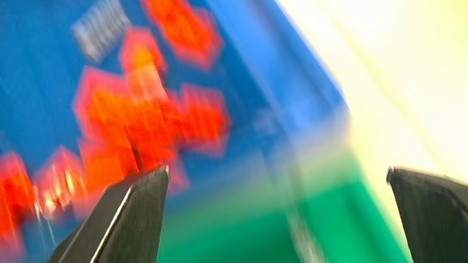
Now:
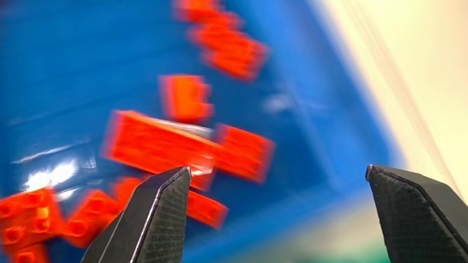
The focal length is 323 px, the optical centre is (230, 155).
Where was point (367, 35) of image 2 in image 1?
[312, 14]
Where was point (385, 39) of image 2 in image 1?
[330, 15]
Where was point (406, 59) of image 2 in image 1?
[354, 29]
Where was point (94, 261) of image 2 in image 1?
on the gripper
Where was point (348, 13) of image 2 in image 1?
out of view
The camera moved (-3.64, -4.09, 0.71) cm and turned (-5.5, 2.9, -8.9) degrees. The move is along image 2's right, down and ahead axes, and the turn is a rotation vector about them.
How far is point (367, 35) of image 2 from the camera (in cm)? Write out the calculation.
In image 1: (312, 14)
Lens distortion: small
With the camera's turn undone = (312, 14) rotated by (5.5, -2.9, 8.9) degrees = (322, -8)
Parallax in x = 322 - 367 = -45 px
Pixels from centre = 322 - 230 = 92 px
Depth = (focal length · move right - pixels from centre · move ahead) / parallax = (323 · (-3.64) - 92 · 0.71) / (-45) = (-1175.72 - 65.32) / (-45) = -1241.04 / (-45) = 27.6 cm
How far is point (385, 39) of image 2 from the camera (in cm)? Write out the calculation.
In image 1: (330, 15)
Lens distortion: small
With the camera's turn undone = (330, 15) rotated by (5.5, -2.9, 8.9) degrees = (340, -4)
Parallax in x = 340 - 385 = -45 px
Pixels from centre = 340 - 230 = 110 px
Depth = (focal length · move right - pixels from centre · move ahead) / parallax = (323 · (-3.64) - 110 · 0.71) / (-45) = (-1175.72 - 78.1) / (-45) = -1253.82 / (-45) = 27.9 cm
